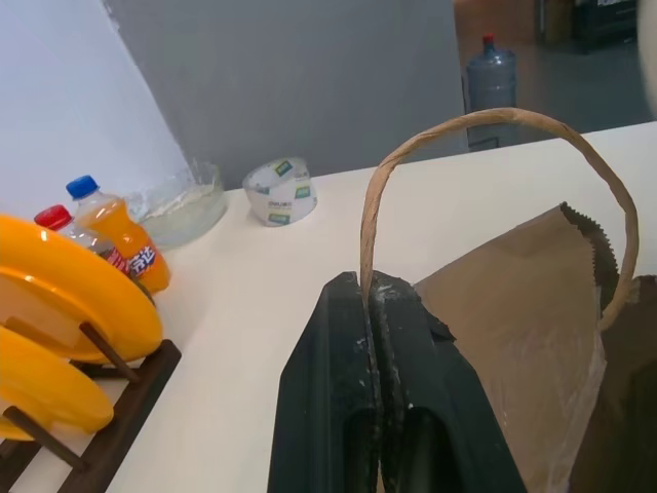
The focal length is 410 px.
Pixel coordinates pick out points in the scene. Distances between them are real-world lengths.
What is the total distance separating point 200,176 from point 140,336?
0.372 m

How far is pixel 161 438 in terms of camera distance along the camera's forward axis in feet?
1.065

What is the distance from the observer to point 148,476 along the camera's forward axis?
30.1 cm

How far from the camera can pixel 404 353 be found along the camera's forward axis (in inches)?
2.52

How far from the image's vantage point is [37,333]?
0.335 m

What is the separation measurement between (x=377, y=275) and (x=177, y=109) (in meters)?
0.734

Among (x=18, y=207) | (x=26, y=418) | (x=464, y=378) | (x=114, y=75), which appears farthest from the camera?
(x=114, y=75)

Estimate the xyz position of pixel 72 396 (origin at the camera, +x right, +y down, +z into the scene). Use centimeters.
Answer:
(-17.3, 10.2, 27.2)

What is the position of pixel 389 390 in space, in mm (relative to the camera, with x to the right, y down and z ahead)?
(9, 22, 61)

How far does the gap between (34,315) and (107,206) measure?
0.516ft

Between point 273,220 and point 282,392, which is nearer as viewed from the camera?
point 282,392

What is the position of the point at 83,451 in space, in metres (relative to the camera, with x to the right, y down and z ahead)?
(-0.193, 0.162, 0.316)

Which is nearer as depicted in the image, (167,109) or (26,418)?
(26,418)

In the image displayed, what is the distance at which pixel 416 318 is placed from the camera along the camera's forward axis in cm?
7.2

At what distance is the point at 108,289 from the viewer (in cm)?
30.2

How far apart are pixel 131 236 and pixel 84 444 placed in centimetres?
21.9

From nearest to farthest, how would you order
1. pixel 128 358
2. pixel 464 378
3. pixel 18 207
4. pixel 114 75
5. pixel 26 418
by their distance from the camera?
pixel 464 378
pixel 26 418
pixel 128 358
pixel 18 207
pixel 114 75

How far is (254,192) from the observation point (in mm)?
524

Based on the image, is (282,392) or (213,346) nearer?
(282,392)

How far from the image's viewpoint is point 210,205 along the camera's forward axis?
591 millimetres

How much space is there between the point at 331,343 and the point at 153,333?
32.7cm

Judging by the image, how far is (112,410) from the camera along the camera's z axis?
0.309 meters

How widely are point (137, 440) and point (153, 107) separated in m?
0.573
